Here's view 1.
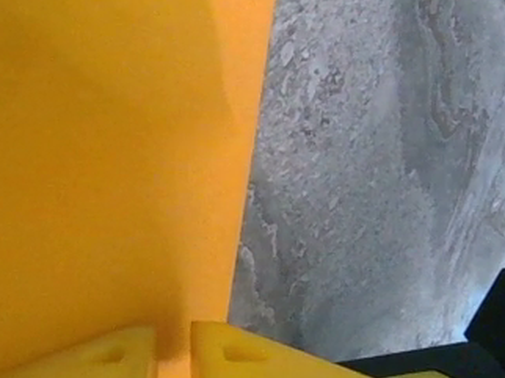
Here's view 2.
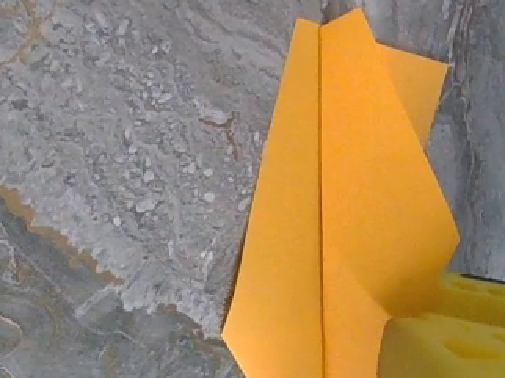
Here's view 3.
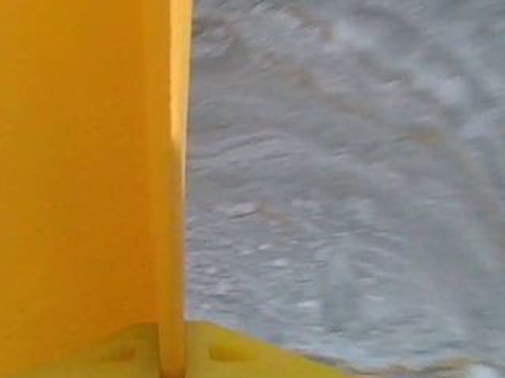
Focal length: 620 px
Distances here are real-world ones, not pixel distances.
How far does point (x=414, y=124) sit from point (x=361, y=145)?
2.0 centimetres.
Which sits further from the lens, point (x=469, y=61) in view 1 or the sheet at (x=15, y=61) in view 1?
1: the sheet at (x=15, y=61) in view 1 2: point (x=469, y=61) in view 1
2
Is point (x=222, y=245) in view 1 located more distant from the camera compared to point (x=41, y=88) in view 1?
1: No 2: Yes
2
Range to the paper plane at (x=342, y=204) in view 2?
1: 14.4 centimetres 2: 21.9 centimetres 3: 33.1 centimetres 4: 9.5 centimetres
2
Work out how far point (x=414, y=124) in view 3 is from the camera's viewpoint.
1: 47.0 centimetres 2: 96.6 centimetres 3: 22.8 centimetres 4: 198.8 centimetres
3
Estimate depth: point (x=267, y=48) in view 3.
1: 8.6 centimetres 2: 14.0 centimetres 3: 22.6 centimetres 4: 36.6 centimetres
3
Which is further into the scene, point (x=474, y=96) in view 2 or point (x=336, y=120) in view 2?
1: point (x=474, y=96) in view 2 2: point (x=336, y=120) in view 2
1
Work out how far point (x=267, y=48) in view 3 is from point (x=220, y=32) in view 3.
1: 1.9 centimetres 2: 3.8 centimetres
1
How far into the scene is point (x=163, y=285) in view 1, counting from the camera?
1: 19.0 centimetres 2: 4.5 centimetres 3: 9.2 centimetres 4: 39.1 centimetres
3
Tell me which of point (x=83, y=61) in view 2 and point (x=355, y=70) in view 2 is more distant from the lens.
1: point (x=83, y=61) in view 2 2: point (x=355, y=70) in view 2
2
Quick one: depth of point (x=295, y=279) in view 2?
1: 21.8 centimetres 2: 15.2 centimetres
1
